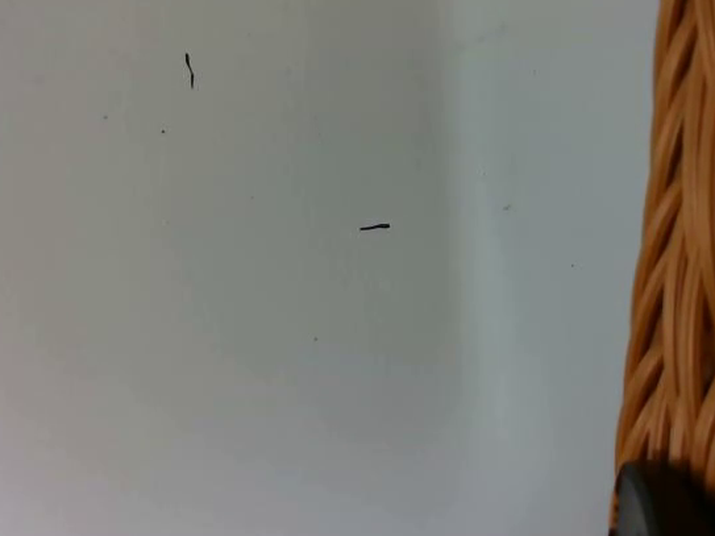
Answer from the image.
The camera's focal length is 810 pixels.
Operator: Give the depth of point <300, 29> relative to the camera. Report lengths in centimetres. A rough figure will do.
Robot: 35 centimetres.
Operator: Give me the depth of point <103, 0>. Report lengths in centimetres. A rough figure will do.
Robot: 32 centimetres.
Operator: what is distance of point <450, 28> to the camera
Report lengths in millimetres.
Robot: 372 millimetres.
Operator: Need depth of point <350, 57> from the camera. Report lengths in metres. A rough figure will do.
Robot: 0.36 metres.
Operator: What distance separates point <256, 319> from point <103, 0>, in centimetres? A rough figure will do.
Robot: 14 centimetres.
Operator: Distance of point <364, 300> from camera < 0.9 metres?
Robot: Yes.
